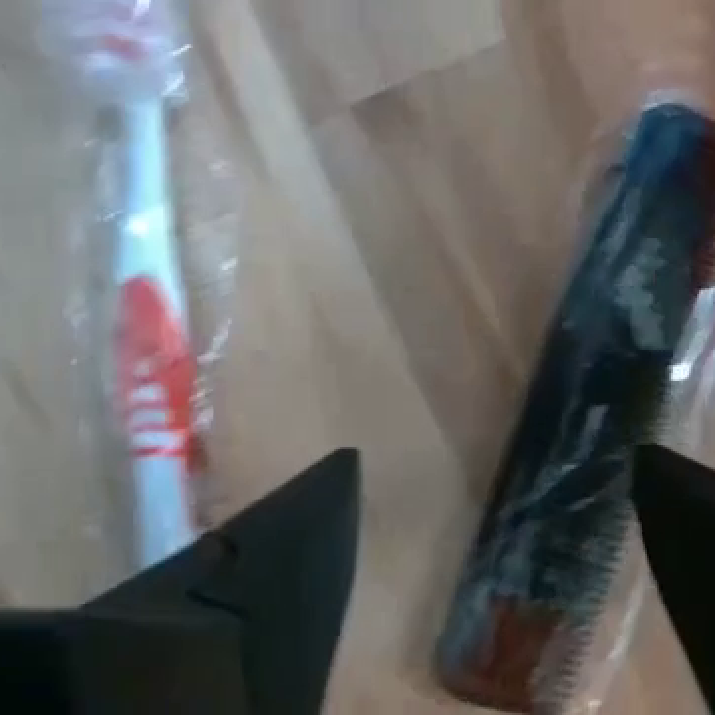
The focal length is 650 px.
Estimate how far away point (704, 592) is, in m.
0.083
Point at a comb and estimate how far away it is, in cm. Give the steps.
Location: (543, 563)
Edges: (531, 389), (648, 428)
Size in pixels = sqrt((648 - 531)**2 + (428 - 389)**2) = 123 px
Real size ~ 2.3 cm
Depth = focal length * real size / size in pixels = 650 * 2.3 / 123 = 12.2 cm
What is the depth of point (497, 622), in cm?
12.2
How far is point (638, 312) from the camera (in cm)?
11.9
